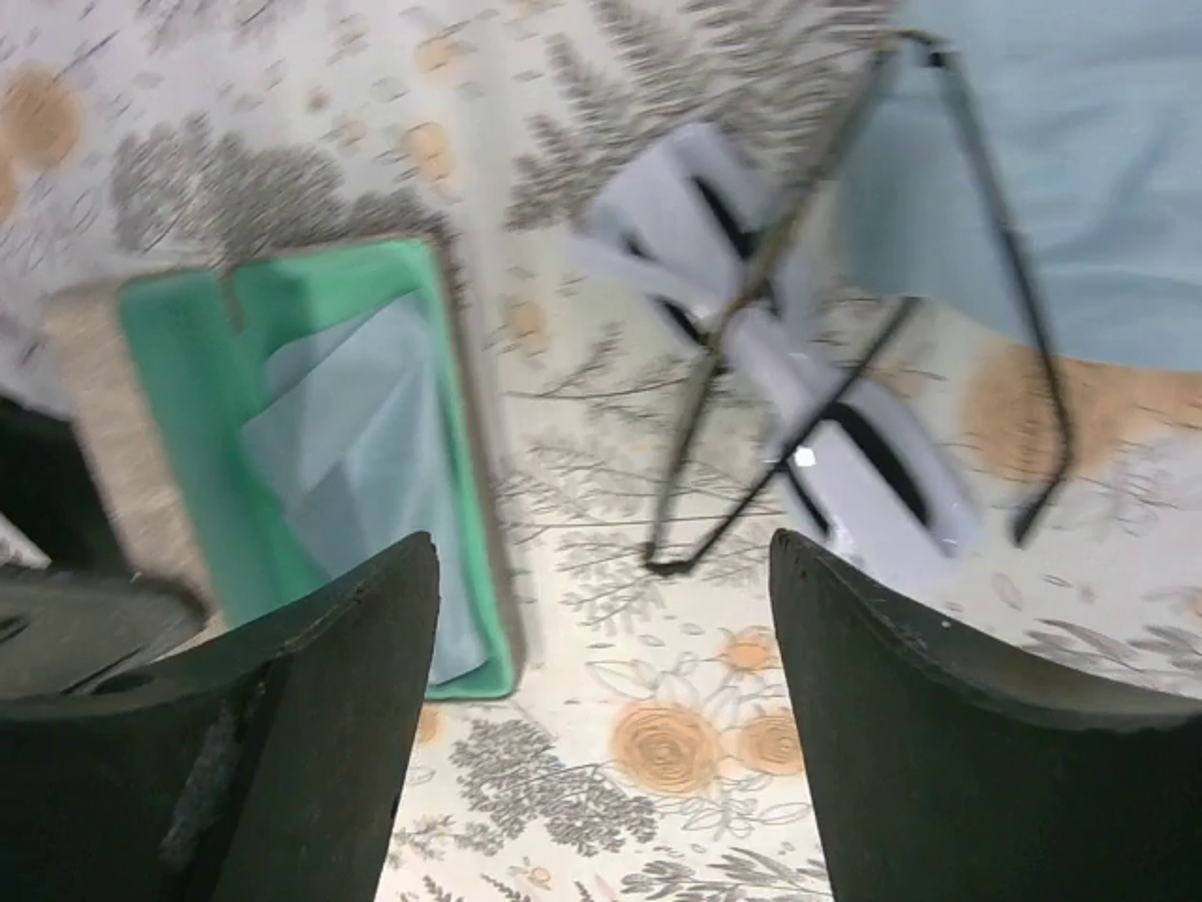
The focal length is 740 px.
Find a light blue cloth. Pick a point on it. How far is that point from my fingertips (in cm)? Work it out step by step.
Where the fingertips would meet: pixel (599, 555), depth ≈ 14.9 cm
Light blue cloth: pixel (348, 446), depth ≈ 23.2 cm
Forward = object depth − fingertip depth = 23.2 − 14.9 = 8.3 cm
Right of the fingertips ≈ -8.0 cm
Down from the fingertips ≈ -2.3 cm
Total distance = √(forward² + right² + down²) = √(8.3² + (-8.0)² + (-2.3)²) = 11.8 cm
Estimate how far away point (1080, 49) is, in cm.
17.7
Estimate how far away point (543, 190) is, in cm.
21.7
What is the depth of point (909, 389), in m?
0.21
